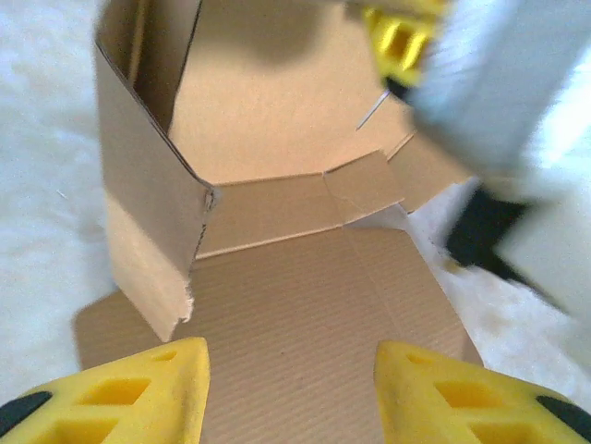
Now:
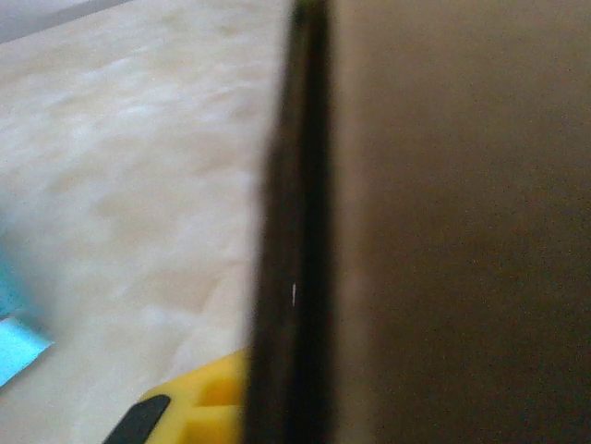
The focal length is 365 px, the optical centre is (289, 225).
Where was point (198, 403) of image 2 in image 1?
on the gripper
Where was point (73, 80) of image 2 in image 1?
out of view
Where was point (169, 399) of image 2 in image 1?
on the gripper
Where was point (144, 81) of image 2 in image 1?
out of view
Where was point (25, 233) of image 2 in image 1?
out of view
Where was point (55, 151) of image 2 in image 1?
out of view
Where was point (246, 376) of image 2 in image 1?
on the gripper
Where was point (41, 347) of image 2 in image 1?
out of view
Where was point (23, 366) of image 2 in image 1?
out of view
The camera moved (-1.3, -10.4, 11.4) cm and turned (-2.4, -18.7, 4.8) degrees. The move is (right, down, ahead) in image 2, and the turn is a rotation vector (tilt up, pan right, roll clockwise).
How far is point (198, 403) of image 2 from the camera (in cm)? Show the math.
Same point in image 1: it moves with the camera, so can't triangulate
Depth ≈ 6.2 cm
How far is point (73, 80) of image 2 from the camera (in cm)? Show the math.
Same point in image 1: out of view, so can't triangulate
Depth ≈ 24.6 cm
